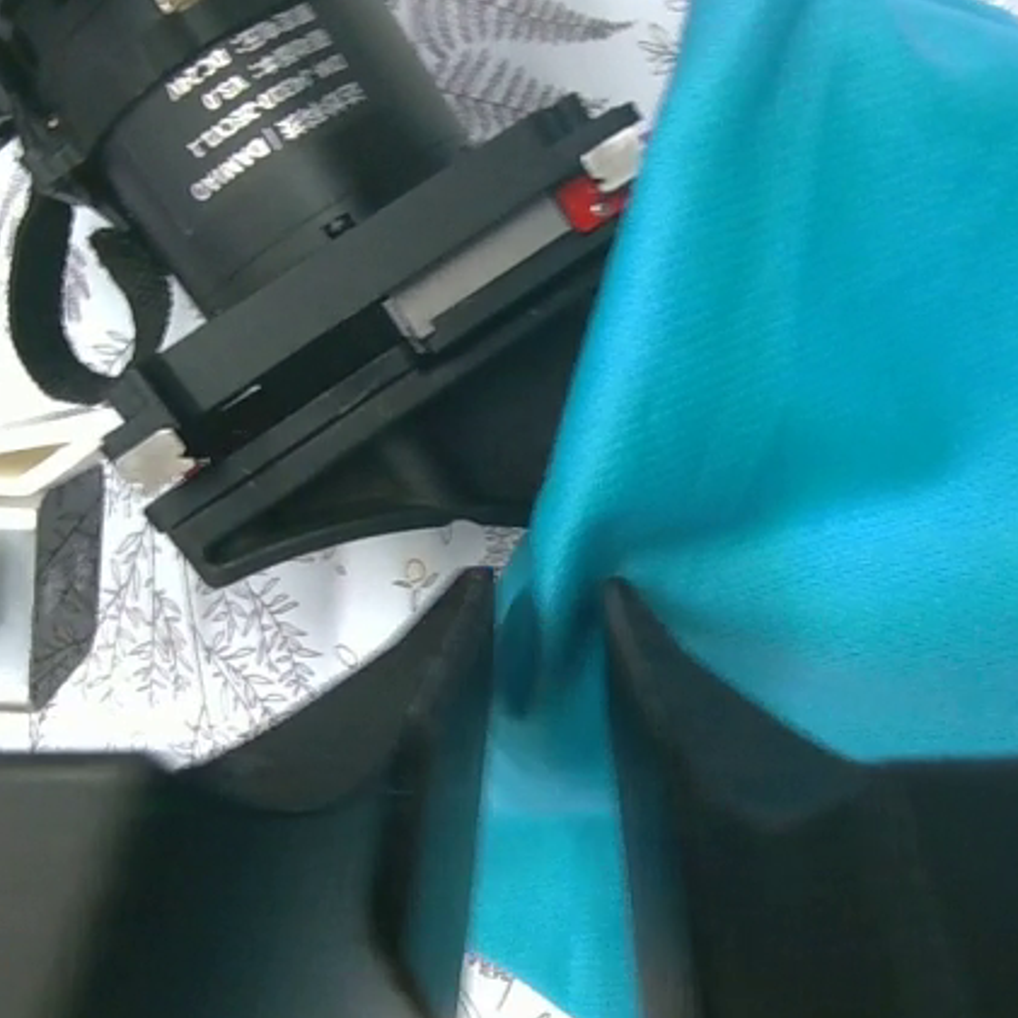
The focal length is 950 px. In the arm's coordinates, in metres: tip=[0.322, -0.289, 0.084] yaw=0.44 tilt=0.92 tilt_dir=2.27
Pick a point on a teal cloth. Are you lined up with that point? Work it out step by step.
Teal cloth: pixel (953, 431)
Spot straight below the gripper: (542, 592)
Gap right in the picture: about 0.063 m
Gap up in the picture: about 0.027 m
Picture right, in the arm's axes = (cos(yaw), sin(yaw)) = (cos(0.44), sin(0.44)) = (0.905, 0.426)
Picture up, in the arm's axes = (-sin(yaw), cos(yaw)) = (-0.426, 0.905)
Move = gap right * picture right + gap up * picture up = 0.063 * (0.905, 0.426) + 0.027 * (-0.426, 0.905) = (0.046, 0.051) m
Target = tip + move = (0.322, -0.289) + (0.046, 0.051) = (0.368, -0.238) m
Distance to move = sqrt(0.046^2 + 0.051^2) = 0.069 m
Lined up (within 0.02 m)? 0.069 >= 0.02, so no
